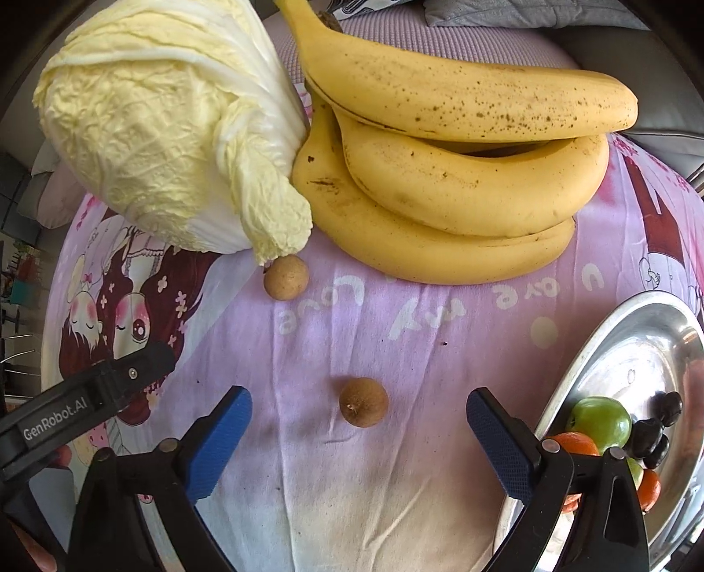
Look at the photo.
What's the depth to the spot at pixel (236, 472)?
165 mm
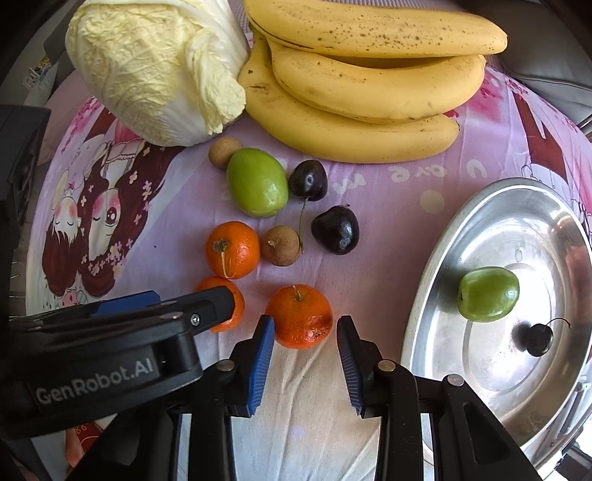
What's the depth to the spot at pixel (291, 298)?
124 mm
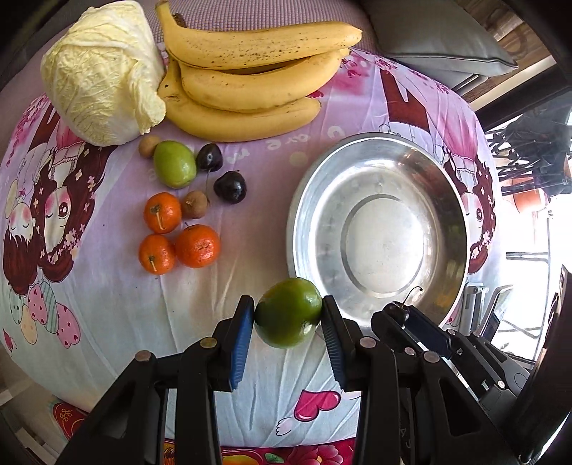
What's the depth to the spot at pixel (154, 252)?
152 mm
